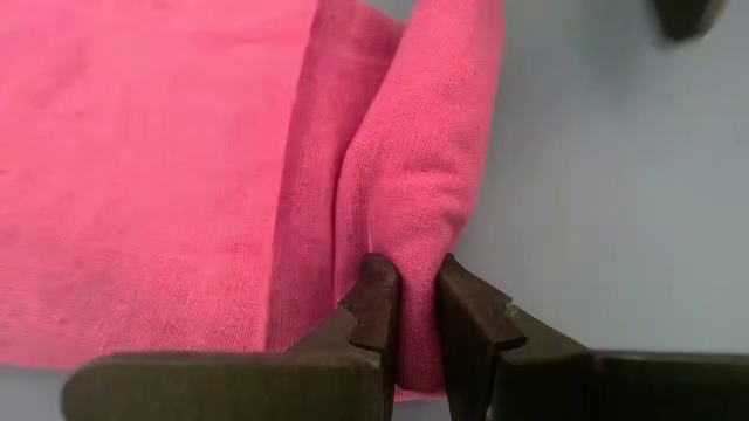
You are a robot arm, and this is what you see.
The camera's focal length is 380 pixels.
You're trying to reach the towel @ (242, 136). Move left or right?
1: left
2: right
Answer: 1
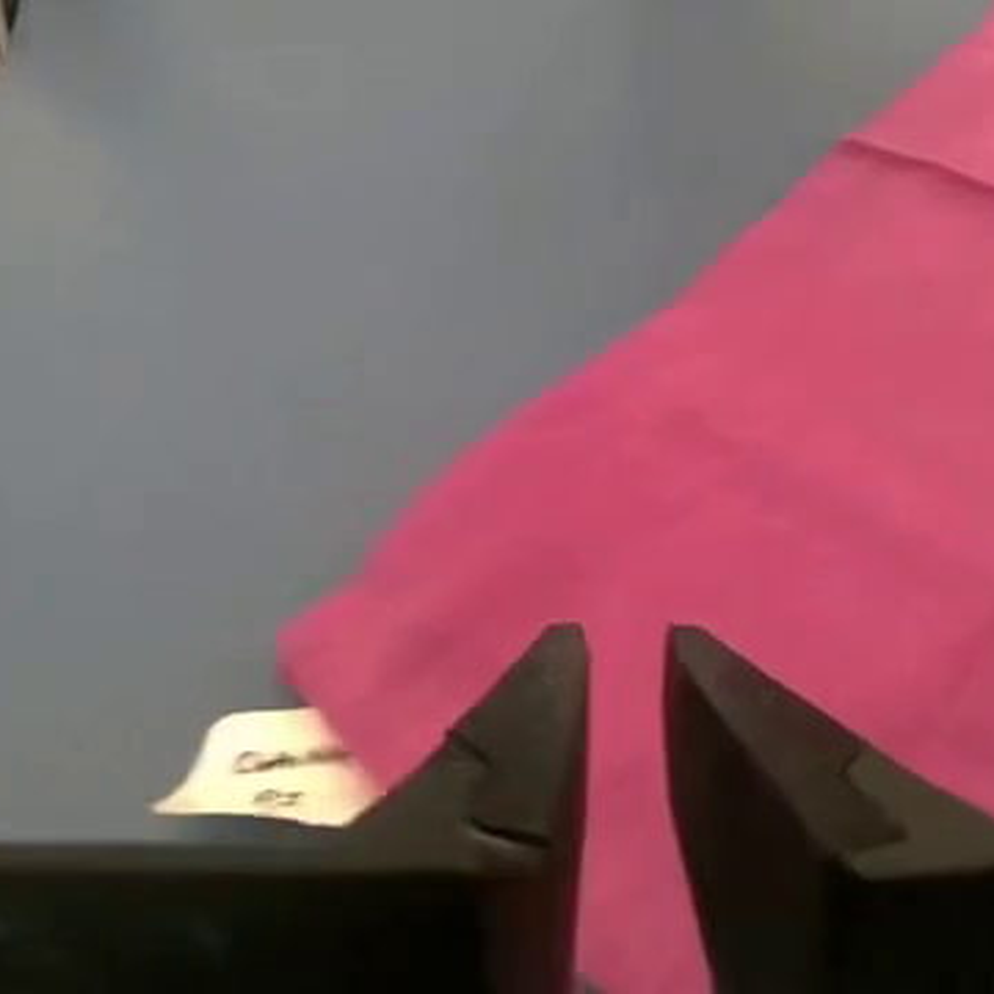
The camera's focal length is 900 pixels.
You're trying to reach the tag @ (274, 771). Move left or right?
1: left
2: right
Answer: 1
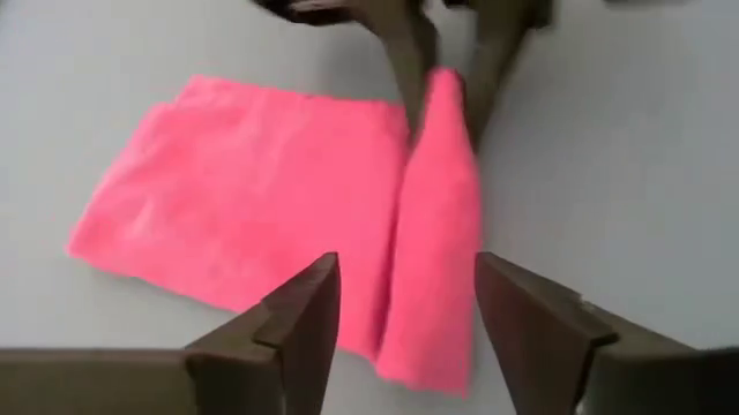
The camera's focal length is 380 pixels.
You're trying to reach the towel @ (258, 180). Move left or right?
1: right
2: left
Answer: 2
